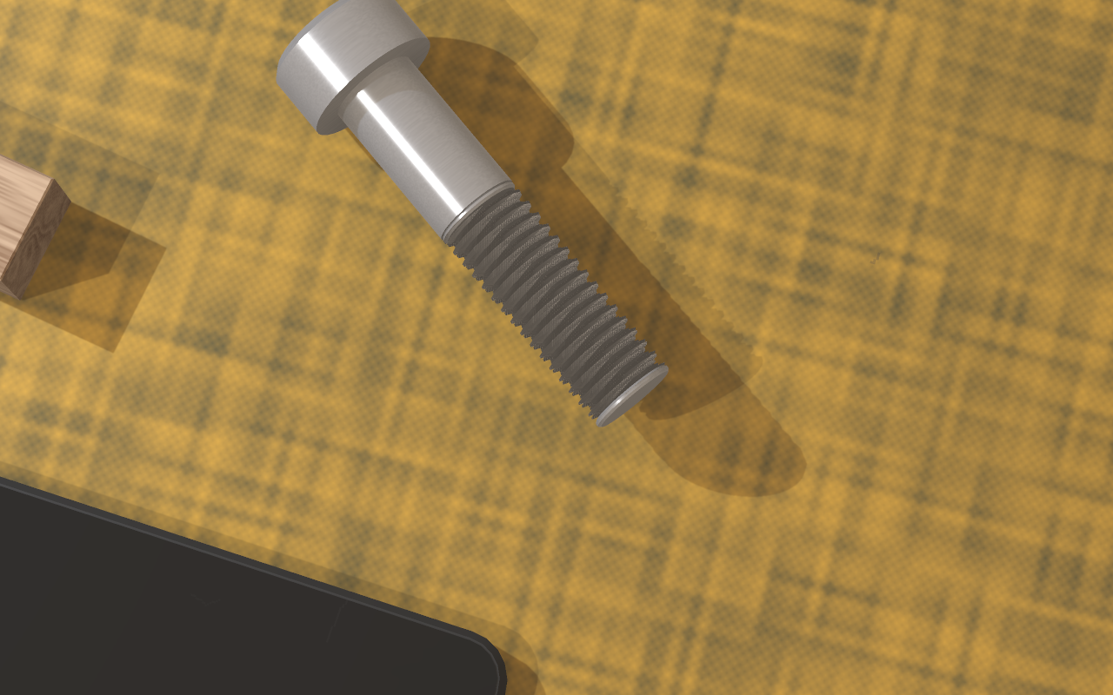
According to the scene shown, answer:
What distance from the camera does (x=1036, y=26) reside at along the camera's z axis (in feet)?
1.829

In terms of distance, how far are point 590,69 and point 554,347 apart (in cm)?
7.0

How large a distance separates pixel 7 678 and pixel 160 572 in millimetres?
38

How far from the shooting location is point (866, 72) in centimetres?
55.5

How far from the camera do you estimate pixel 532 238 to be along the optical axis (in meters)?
0.526

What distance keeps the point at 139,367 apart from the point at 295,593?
6.1 centimetres

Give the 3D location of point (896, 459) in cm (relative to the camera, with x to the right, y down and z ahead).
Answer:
(7.3, 2.4, 53.9)

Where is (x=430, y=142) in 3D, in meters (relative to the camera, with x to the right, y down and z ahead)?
(-0.026, -0.043, 0.526)

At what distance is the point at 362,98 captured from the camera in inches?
20.81

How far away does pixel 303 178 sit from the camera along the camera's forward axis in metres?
0.550

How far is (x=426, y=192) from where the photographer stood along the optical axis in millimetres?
526

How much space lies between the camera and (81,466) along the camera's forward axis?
1.764 feet

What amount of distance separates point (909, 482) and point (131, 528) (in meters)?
0.165

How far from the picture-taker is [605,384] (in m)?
0.521

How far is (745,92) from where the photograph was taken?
1.818 ft

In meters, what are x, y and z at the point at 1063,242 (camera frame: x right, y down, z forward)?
(0.111, -0.023, 0.548)

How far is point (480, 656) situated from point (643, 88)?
0.427 ft

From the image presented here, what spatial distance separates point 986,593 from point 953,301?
64 millimetres
